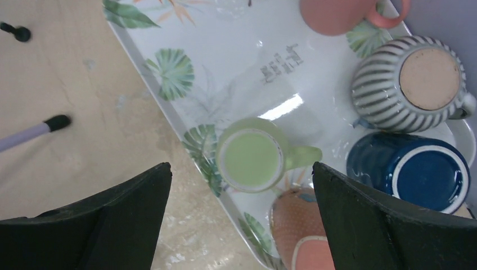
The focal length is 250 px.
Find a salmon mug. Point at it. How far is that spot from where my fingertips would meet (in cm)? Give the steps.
Where the fingertips would meet: pixel (239, 181), depth ~ 14.8 cm
Salmon mug: pixel (332, 11), depth ~ 26.0 cm
Ahead = object depth - fingertip depth = 26.0 - 14.8 = 11.2 cm
Right of the fingertips ~ 9.8 cm
Down from the fingertips ~ -16.2 cm
Distance = sqrt(ahead**2 + right**2 + down**2) = sqrt(11.2**2 + 9.8**2 + (-16.2)**2) = 22.0 cm
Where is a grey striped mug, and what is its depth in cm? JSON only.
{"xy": [413, 81], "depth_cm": 22.7}
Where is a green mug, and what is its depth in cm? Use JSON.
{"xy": [250, 160], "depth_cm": 21.3}
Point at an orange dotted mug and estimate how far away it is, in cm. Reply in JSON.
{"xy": [301, 225], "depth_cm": 23.0}
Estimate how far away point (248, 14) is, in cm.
31.3
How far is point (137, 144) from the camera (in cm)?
33.4
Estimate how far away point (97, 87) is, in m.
0.336
